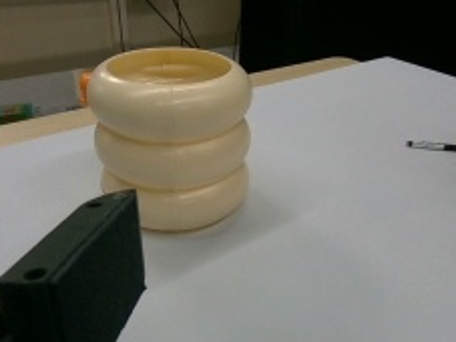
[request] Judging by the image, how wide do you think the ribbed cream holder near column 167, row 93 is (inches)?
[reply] 3.8in
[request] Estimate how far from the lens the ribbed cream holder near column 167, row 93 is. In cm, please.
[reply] 24.1cm
